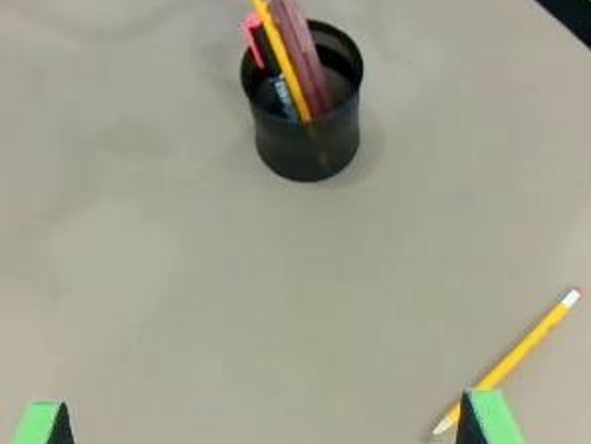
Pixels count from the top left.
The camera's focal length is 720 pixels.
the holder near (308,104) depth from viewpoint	51.1 cm
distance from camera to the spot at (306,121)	46.8 cm
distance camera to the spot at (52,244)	54.5 cm
